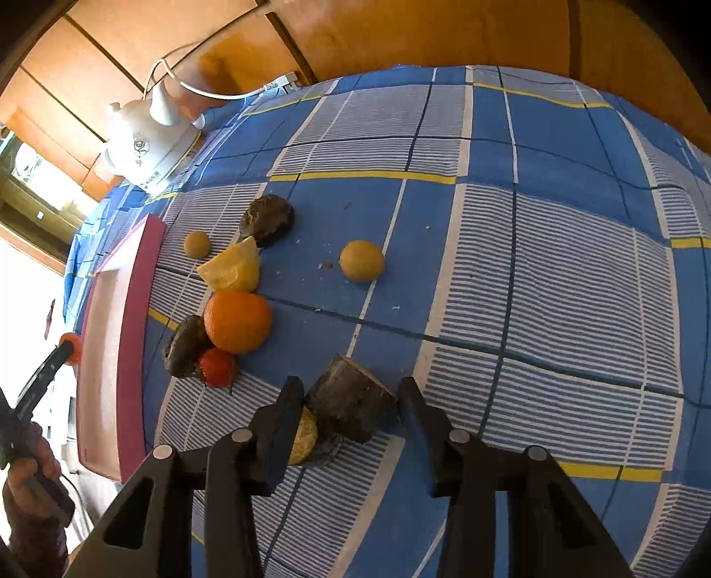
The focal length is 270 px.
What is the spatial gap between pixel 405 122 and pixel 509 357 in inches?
8.18

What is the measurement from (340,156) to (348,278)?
0.393 feet

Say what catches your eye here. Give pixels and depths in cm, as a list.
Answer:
- blue checked cloth [533,266]: 12.5 cm

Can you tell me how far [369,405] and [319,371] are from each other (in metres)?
0.050

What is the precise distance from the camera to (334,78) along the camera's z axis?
28.3cm

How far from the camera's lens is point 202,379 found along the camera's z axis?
0.488ft

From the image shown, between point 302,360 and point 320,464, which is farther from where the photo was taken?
point 302,360

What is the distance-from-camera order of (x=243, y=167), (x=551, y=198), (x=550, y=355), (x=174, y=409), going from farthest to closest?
1. (x=243, y=167)
2. (x=174, y=409)
3. (x=551, y=198)
4. (x=550, y=355)

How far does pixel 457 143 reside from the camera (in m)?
0.170

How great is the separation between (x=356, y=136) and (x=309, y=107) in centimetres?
11.8

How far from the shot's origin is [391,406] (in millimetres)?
109

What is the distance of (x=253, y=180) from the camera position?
0.238 meters

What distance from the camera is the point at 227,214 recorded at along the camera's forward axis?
0.770ft

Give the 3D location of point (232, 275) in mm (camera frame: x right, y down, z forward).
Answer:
(-77, -23, 166)

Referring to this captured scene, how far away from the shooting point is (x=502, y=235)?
13.7 centimetres

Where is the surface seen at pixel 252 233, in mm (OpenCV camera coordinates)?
(-69, -55, 180)

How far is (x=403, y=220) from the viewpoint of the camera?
0.164 meters

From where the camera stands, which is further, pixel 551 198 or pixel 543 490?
pixel 551 198
